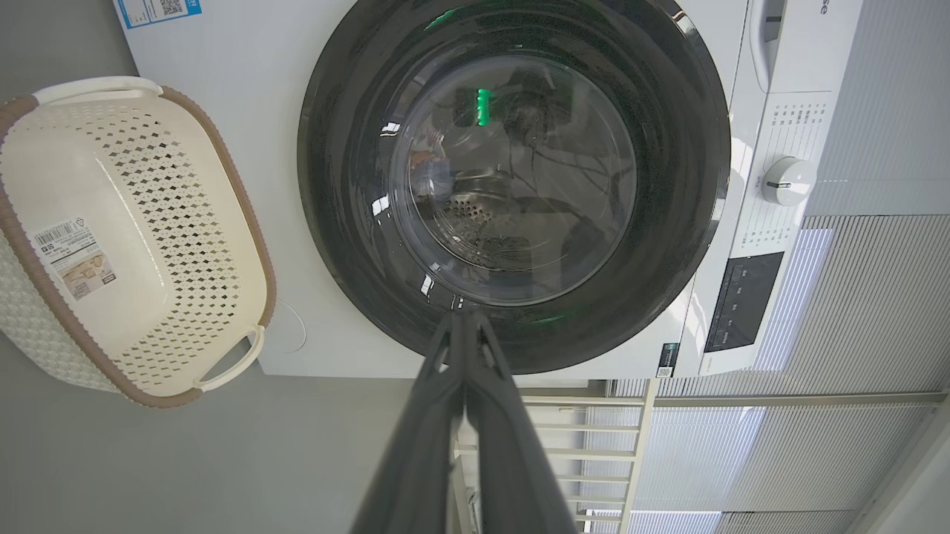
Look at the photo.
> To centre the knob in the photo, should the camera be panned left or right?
right
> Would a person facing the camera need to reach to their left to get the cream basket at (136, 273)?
no
